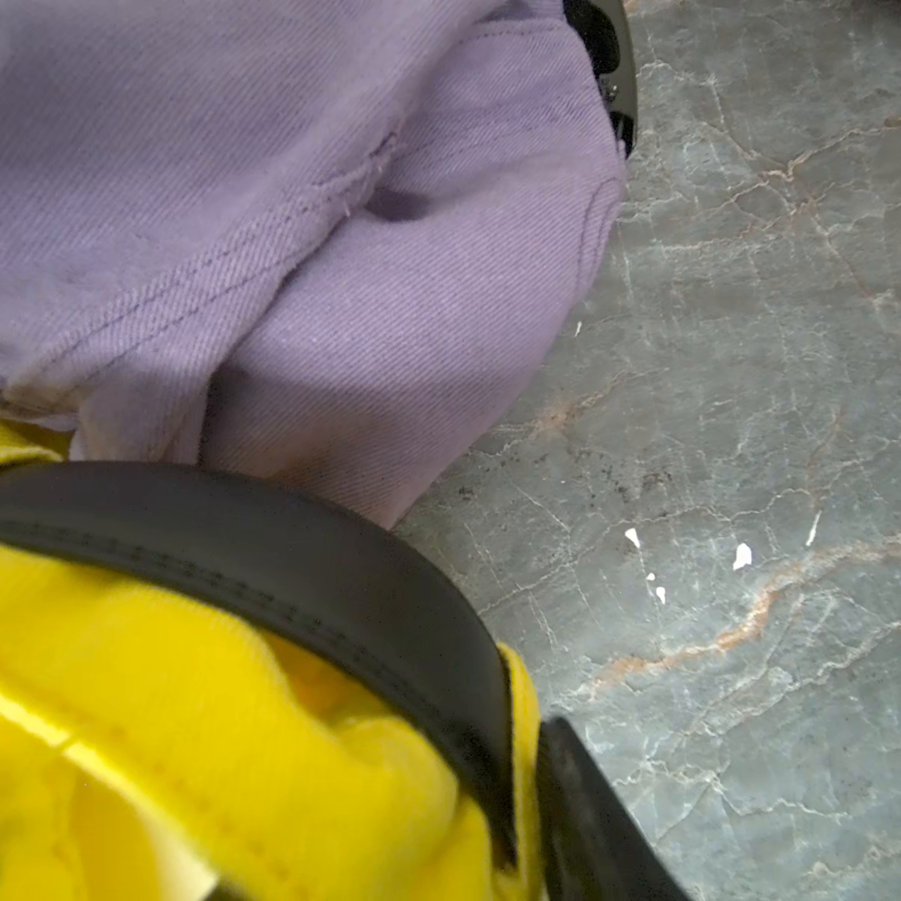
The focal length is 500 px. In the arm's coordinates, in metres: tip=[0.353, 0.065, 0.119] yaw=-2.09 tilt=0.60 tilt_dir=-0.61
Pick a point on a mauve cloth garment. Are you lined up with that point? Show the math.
Mauve cloth garment: pixel (226, 233)
Spot straight below the gripper: (440, 627)
Error right in the picture ≈ -0.053 m
Error up in the picture ≈ 0.101 m
Picture right, in the arm's axes = (cos(yaw), sin(yaw)) = (cos(-2.09), sin(-2.09)) = (-0.496, -0.868)
Picture up, in the arm's axes = (-sin(yaw), cos(yaw)) = (0.868, -0.496)
Move = error right × picture right + error up × picture up = -0.053 × (-0.496, -0.868) + 0.101 × (0.868, -0.496) = (0.114, -0.004) m
Goal = tip + move = (0.353, 0.065) + (0.114, -0.004) = (0.467, 0.061) m
Distance to move = √(0.114² + (-0.004)²) = 0.114 m
Lined up (within 0.02 m)? 0.114 ≥ 0.02, so no
